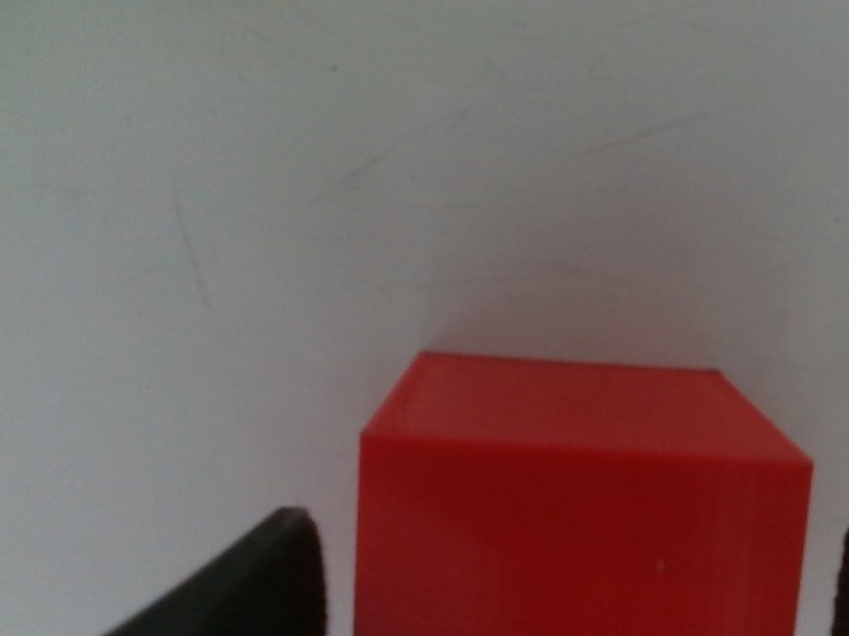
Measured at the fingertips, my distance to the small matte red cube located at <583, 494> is 1.0 in.
